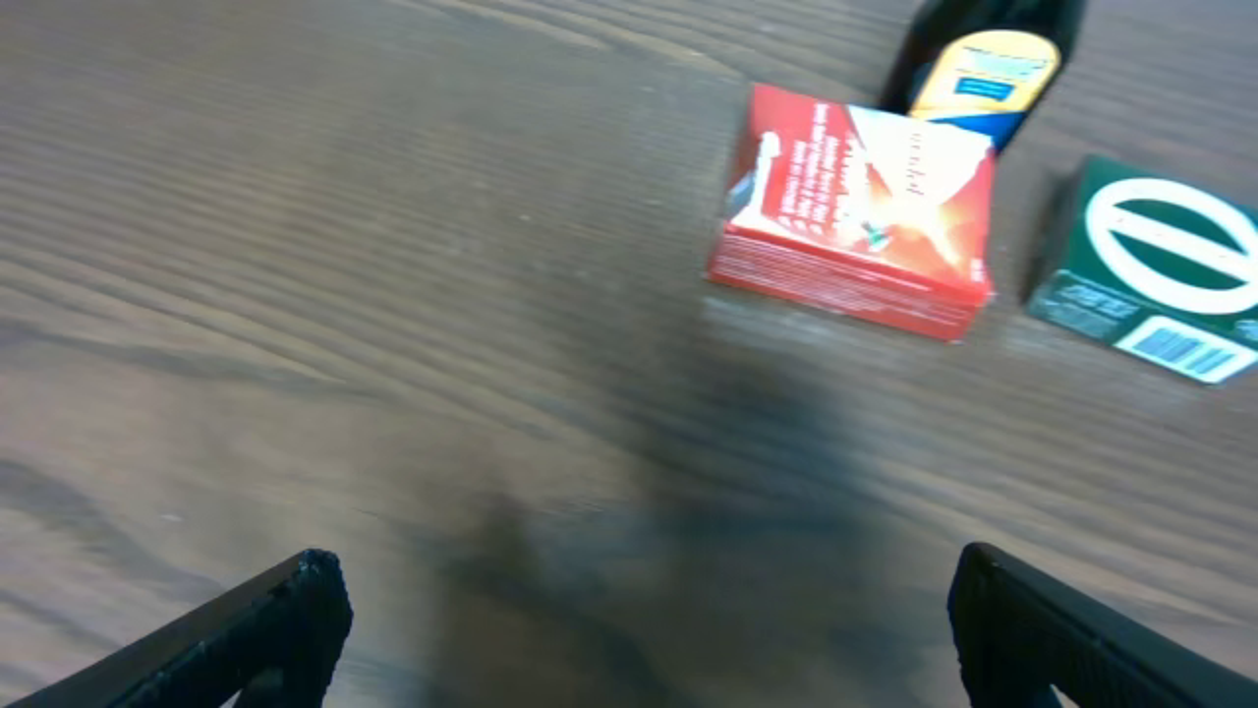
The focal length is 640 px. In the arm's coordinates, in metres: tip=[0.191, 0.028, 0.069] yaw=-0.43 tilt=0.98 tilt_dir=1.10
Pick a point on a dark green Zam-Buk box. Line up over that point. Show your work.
Dark green Zam-Buk box: pixel (1150, 254)
Where the gripper would land: (609, 641)
Offset right in the picture: about 0.173 m
Offset up in the picture: about 0.115 m
Picture right, in the arm's axes = (cos(yaw), sin(yaw)) = (cos(-0.43), sin(-0.43)) = (0.909, -0.417)
Picture up, in the arm's axes = (-sin(yaw), cos(yaw)) = (0.417, 0.909)
Move = offset right * picture right + offset up * picture up = 0.173 * (0.909, -0.417) + 0.115 * (0.417, 0.909) = (0.205, 0.032) m
New position = tip + move = (0.191, 0.028) + (0.205, 0.032) = (0.396, 0.060) m
Distance to move = sqrt(0.205^2 + 0.032^2) = 0.207 m
Lined up before moving (within 0.02 m)? 0.207 >= 0.02, so no
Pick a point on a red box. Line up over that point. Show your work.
Red box: pixel (854, 236)
Where the gripper would land: (609, 641)
Offset right in the picture: about 0.072 m
Offset up in the picture: about 0.112 m
Picture right, in the arm's axes = (cos(yaw), sin(yaw)) = (cos(-0.43), sin(-0.43)) = (0.909, -0.417)
Picture up, in the arm's axes = (-sin(yaw), cos(yaw)) = (0.417, 0.909)
Move = offset right * picture right + offset up * picture up = 0.072 * (0.909, -0.417) + 0.112 * (0.417, 0.909) = (0.112, 0.072) m
New position = tip + move = (0.191, 0.028) + (0.112, 0.072) = (0.303, 0.100) m
Distance to move = sqrt(0.112^2 + 0.072^2) = 0.133 m
Lined up before moving (within 0.02 m)? 0.133 >= 0.02, so no
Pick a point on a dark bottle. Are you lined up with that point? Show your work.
Dark bottle: pixel (985, 52)
Where the gripper would land: (609, 641)
Offset right in the picture: about 0.113 m
Offset up in the picture: about 0.168 m
Picture right, in the arm's axes = (cos(yaw), sin(yaw)) = (cos(-0.43), sin(-0.43)) = (0.909, -0.417)
Picture up, in the arm's axes = (-sin(yaw), cos(yaw)) = (0.417, 0.909)
Move = offset right * picture right + offset up * picture up = 0.113 * (0.909, -0.417) + 0.168 * (0.417, 0.909) = (0.173, 0.106) m
New position = tip + move = (0.191, 0.028) + (0.173, 0.106) = (0.364, 0.134) m
Distance to move = sqrt(0.173^2 + 0.106^2) = 0.203 m
Lined up (within 0.02 m)? 0.203 >= 0.02, so no
